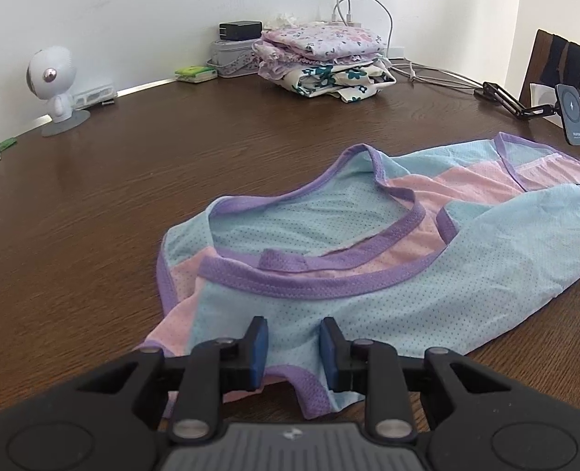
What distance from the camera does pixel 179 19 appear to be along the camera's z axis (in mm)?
496

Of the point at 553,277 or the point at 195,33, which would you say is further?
the point at 195,33

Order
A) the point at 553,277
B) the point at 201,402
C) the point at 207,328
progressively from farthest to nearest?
the point at 553,277 → the point at 207,328 → the point at 201,402

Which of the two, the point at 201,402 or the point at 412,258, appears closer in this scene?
the point at 201,402

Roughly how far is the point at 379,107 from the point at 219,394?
0.428m

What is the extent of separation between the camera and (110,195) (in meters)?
0.272

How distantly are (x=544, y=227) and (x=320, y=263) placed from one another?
0.623ft

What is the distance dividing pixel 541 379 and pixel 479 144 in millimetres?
284

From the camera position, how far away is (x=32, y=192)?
0.285 m

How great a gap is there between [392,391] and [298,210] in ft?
0.585

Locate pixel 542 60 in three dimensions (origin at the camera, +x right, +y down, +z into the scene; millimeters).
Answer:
(730, -520, 707)

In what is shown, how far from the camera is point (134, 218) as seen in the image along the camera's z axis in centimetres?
24.6

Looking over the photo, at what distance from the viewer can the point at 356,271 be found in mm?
196

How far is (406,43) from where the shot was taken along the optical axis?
77.0cm

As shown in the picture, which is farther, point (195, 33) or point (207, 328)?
point (195, 33)

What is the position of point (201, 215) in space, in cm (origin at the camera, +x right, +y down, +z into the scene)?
(-5.4, -1.2, 20.7)

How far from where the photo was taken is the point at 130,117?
419 mm

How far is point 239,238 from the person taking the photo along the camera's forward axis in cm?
21.7

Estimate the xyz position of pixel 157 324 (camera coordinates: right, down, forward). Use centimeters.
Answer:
(-7.2, 4.8, 17.4)

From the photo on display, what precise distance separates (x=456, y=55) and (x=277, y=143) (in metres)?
0.896

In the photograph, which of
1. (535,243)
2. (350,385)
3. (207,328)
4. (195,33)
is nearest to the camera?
(350,385)

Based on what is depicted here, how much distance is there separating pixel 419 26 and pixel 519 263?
32.89 inches

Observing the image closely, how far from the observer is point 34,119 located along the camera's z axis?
17.55 inches
